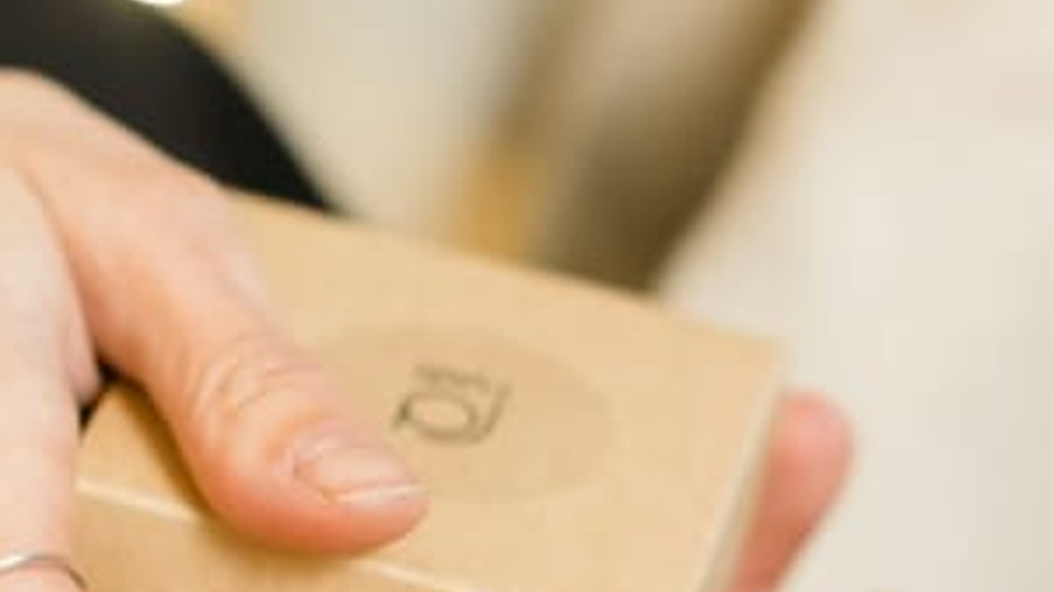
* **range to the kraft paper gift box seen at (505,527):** 18.1 inches
